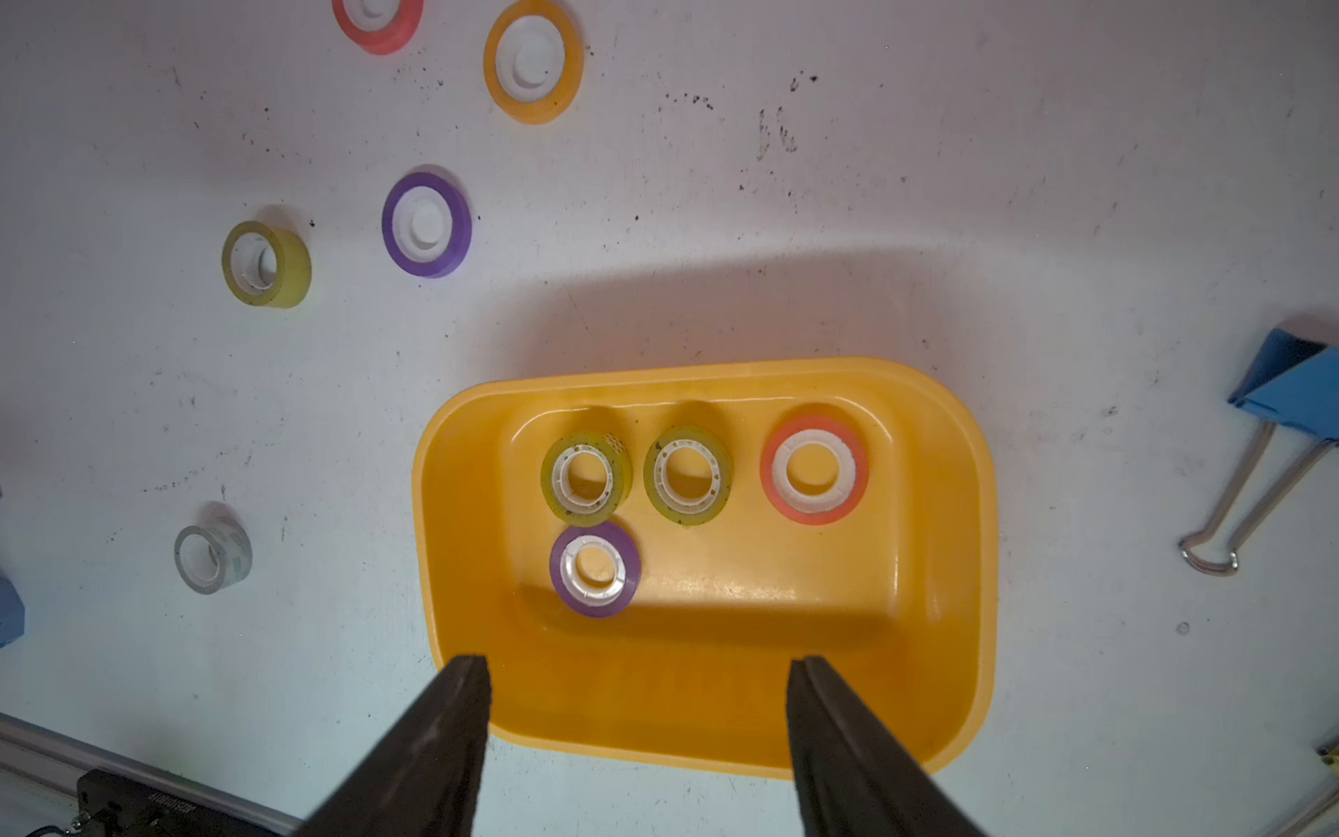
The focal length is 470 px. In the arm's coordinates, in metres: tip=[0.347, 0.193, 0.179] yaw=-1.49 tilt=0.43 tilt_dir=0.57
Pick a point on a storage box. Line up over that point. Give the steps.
Storage box: pixel (956, 521)
Spot straight below the gripper: (716, 499)
Offset right in the picture: about 0.102 m
Offset up in the picture: about 0.003 m
Picture right, in the arm's axes = (cos(yaw), sin(yaw)) = (cos(-1.49), sin(-1.49)) = (0.081, -0.997)
Picture up, in the arm's axes = (-sin(yaw), cos(yaw)) = (0.997, 0.081)
Move = offset right * picture right + offset up * picture up = 0.102 * (0.081, -0.997) + 0.003 * (0.997, 0.081) = (0.011, -0.101) m
Goal = tip + move = (0.347, 0.193) + (0.011, -0.101) = (0.358, 0.092) m
Length of the move = sqrt(0.011^2 + (-0.101)^2) = 0.102 m
Lined up before moving (within 0.02 m)? 0.102 >= 0.02, so no
